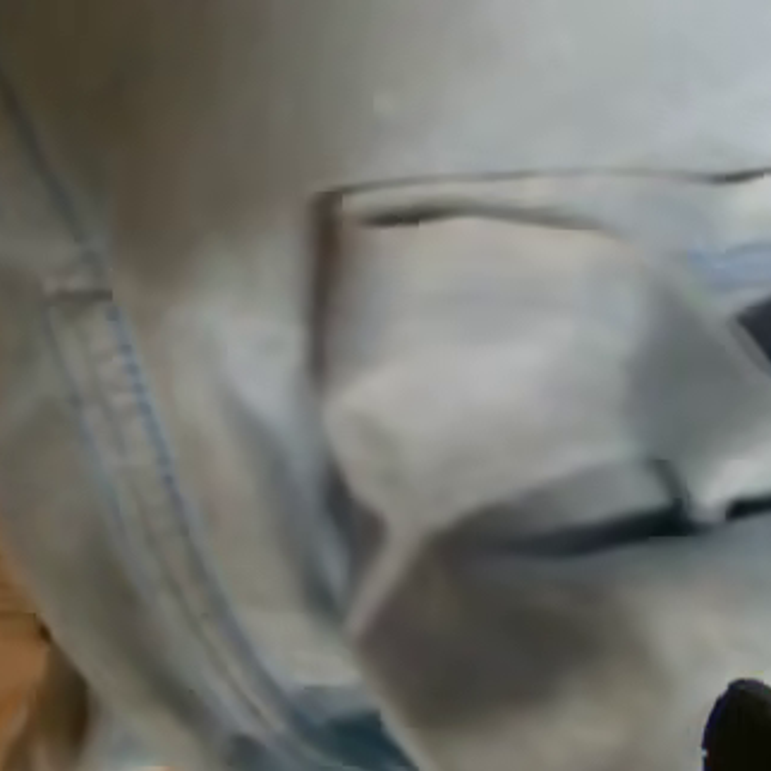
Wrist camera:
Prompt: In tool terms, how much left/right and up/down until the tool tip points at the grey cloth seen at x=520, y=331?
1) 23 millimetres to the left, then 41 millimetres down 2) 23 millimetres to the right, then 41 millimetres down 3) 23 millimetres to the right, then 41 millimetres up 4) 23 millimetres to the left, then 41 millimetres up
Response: 3

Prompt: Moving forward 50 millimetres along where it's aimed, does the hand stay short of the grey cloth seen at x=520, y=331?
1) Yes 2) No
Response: 2

